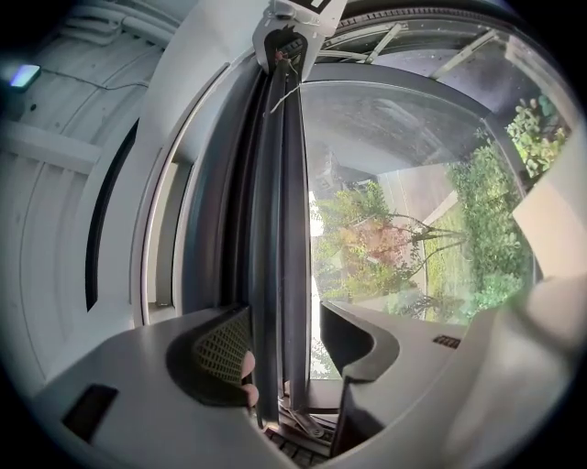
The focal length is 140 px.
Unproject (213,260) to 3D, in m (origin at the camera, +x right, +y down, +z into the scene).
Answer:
(-0.057, 0.020, 0.092)

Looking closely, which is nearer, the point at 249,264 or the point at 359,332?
the point at 359,332

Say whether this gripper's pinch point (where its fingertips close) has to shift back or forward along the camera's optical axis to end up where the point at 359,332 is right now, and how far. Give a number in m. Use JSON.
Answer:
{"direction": "back", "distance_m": 0.053}

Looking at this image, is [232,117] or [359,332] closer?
[359,332]

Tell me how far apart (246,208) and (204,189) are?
0.038m

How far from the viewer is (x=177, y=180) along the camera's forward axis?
0.602 metres

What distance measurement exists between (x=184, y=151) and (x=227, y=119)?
68.2cm

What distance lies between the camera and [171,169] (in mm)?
576

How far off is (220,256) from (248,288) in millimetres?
32

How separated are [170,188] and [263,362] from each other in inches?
33.60

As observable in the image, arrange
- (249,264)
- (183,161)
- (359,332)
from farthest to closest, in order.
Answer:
(183,161) > (249,264) > (359,332)

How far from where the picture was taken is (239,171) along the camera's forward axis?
0.112 metres

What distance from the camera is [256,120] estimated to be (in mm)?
123

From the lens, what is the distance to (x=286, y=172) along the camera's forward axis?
0.122m

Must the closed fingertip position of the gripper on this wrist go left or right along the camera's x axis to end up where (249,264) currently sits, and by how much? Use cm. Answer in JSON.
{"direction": "left", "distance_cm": 4.2}

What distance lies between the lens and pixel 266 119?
0.120 metres

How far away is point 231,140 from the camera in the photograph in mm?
118

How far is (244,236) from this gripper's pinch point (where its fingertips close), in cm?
6.9

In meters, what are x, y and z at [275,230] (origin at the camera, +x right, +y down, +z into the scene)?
(-0.013, -0.003, 0.112)

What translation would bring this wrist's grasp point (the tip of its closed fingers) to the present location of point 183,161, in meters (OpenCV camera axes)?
(-0.599, -0.450, 0.489)

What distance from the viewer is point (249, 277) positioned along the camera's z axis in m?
0.103

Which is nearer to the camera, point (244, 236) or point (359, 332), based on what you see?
point (359, 332)

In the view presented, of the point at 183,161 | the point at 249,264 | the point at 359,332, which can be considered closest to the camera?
the point at 359,332

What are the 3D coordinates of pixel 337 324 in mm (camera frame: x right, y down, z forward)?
(28, 56, 75)

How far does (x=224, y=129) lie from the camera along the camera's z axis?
0.121 metres

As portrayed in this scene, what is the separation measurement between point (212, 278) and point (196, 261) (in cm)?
1.6

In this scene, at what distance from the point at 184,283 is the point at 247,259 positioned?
5.0 cm
